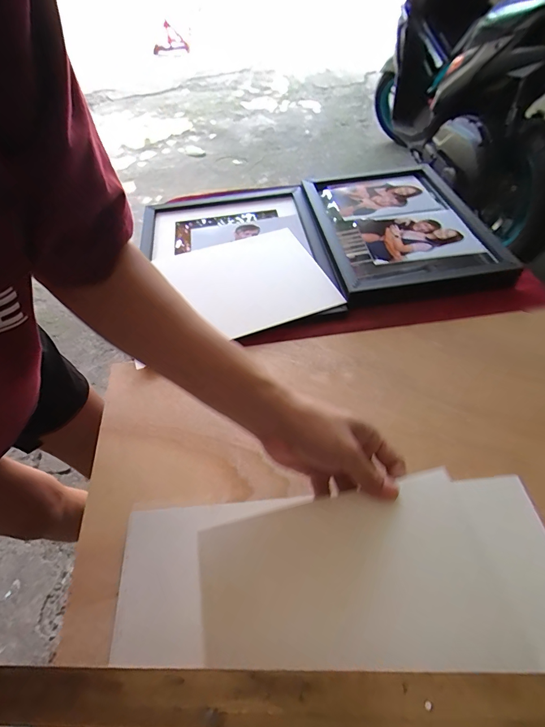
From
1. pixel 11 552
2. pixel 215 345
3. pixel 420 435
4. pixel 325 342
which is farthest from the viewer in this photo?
pixel 11 552

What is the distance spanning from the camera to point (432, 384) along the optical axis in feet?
1.440

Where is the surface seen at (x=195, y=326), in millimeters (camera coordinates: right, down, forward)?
(-67, -32, 315)

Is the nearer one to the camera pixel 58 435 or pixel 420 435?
pixel 420 435

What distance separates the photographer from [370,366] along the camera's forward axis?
0.464 meters

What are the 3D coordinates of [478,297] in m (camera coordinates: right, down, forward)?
(0.288, -0.093, 0.505)

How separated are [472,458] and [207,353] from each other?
0.989ft

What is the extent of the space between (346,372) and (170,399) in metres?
0.225

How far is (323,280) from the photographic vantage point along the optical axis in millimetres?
564

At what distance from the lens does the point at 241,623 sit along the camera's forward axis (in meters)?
0.276

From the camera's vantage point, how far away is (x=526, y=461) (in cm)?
38.3

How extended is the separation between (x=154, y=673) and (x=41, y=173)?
0.298 m

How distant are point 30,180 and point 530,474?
1.641 ft

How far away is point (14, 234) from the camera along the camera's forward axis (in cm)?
26.2

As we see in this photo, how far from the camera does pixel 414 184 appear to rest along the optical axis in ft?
2.313

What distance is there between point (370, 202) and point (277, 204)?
0.586ft

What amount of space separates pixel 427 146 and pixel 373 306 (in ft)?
5.577

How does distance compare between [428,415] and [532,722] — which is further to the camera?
[428,415]

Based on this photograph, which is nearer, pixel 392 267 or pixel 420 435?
pixel 420 435

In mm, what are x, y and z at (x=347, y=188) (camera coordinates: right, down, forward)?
(149, -345, 710)

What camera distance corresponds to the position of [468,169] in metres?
1.431

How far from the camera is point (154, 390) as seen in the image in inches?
17.96

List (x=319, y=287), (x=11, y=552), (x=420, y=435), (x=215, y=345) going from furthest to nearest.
1. (x=11, y=552)
2. (x=319, y=287)
3. (x=420, y=435)
4. (x=215, y=345)
